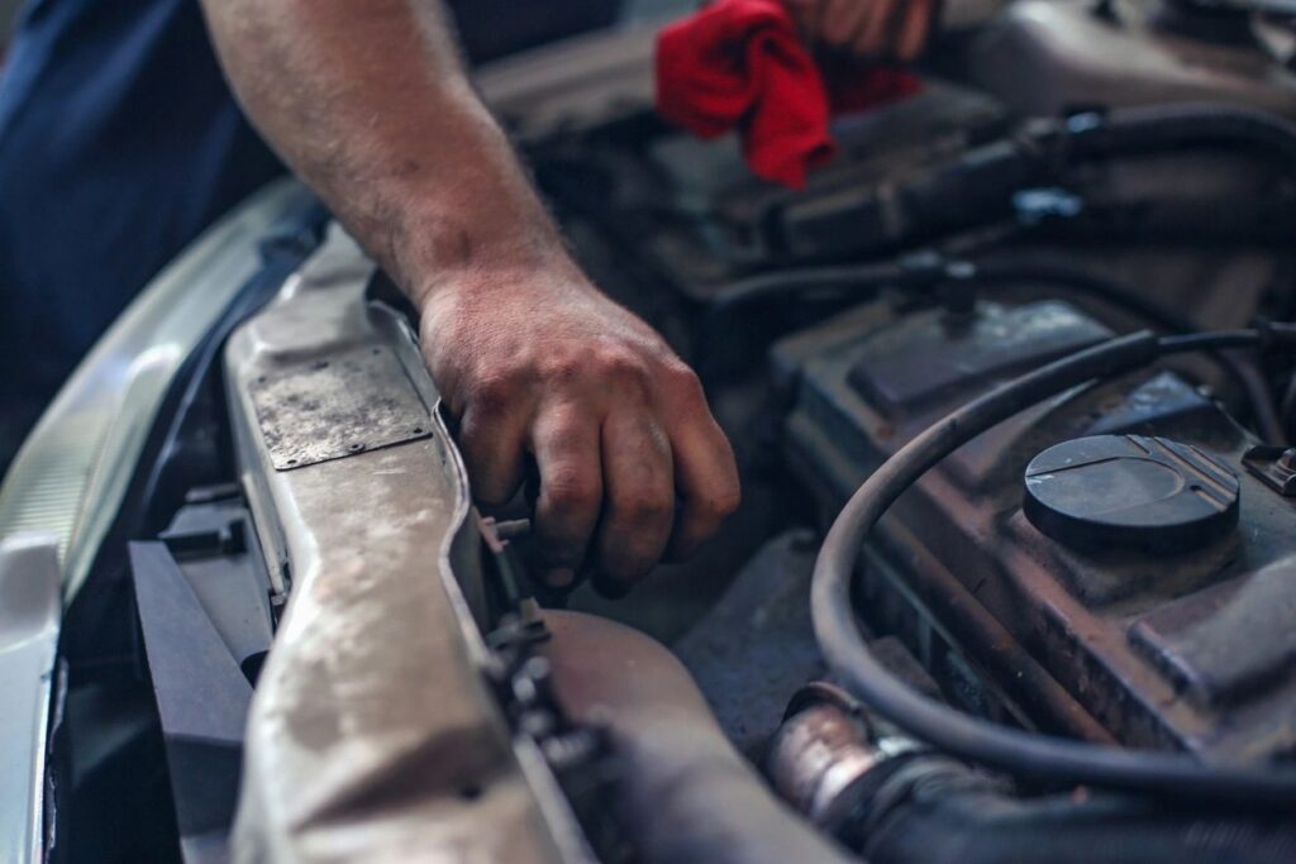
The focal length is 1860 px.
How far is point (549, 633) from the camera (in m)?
0.571
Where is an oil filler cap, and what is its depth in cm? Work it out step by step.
Location: (1129, 495)
Endpoints: (1028, 487), (1235, 500)
Size in pixels = sqrt((1235 - 1028)^2 + (500 - 487)^2) = 207 px
Actual size ≈ 6.7 cm
Distance = focal length * actual size / size in pixels = 1860 * 6.7 / 207 = 60.2 cm
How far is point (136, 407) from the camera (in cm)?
77.9
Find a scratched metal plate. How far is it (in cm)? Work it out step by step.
Location: (337, 409)
Endpoints: (257, 420), (418, 395)
Size in pixels = sqrt((418 - 257)^2 + (420 - 395)^2) = 163 px
Actual size ≈ 5.9 cm
Distance = focal length * actual size / size in pixels = 1860 * 5.9 / 163 = 67.3 cm
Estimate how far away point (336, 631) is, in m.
0.542
